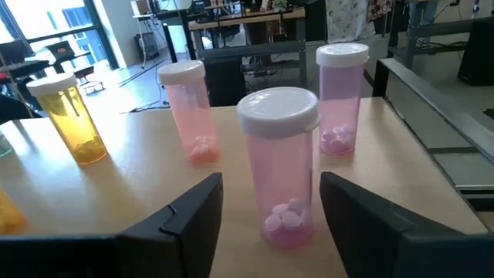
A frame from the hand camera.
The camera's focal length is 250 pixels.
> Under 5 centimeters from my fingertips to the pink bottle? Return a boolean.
true
